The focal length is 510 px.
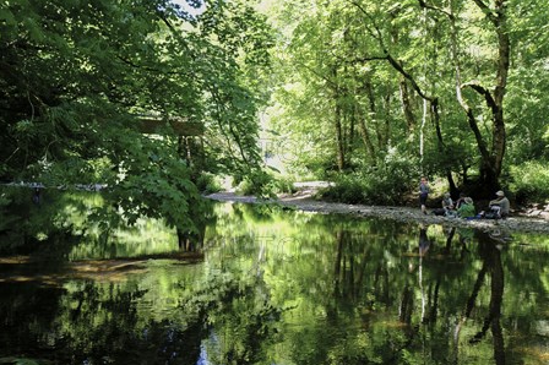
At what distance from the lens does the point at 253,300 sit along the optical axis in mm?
9003

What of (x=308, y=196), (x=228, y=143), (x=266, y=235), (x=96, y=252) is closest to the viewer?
(x=228, y=143)

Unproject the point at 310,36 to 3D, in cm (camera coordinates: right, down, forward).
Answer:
(170, -686, 2409)

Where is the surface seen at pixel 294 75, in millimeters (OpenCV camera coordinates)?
(1289, -6765, 32477)

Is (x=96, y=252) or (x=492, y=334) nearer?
(x=492, y=334)

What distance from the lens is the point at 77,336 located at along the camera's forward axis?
23.3 ft

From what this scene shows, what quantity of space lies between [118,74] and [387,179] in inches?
763

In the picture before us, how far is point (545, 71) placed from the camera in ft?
90.9

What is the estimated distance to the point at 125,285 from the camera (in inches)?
386

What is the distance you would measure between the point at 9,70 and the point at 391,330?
6536mm

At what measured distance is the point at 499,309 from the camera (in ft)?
26.8

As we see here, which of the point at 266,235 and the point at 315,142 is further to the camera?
the point at 315,142

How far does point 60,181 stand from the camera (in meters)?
6.10

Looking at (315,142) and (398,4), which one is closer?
(398,4)

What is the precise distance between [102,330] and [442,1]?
20305 mm

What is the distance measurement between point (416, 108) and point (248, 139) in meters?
26.6

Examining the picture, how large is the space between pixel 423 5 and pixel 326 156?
20183mm

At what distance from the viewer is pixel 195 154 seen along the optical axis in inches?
325

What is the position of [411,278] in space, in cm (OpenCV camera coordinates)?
(280, 197, 1042)

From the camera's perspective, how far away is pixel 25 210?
2362 cm

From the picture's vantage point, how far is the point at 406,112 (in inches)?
1044

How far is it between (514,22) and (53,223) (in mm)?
17729

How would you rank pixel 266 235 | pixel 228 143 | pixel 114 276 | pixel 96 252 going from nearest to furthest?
1. pixel 228 143
2. pixel 114 276
3. pixel 96 252
4. pixel 266 235
